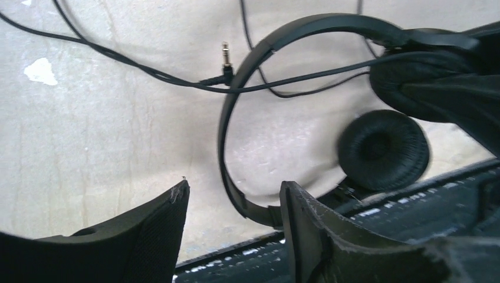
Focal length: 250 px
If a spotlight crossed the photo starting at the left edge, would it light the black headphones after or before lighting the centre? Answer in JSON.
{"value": "after"}

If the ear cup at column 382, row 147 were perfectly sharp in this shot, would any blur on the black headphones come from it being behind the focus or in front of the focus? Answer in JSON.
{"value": "in front of the focus"}

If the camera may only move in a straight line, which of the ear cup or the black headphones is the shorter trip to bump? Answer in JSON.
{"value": "the black headphones"}

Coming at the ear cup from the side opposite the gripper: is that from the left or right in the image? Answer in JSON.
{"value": "right"}

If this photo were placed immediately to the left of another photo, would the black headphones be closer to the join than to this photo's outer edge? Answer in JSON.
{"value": "yes"}

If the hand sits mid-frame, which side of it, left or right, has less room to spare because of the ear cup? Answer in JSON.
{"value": "right"}

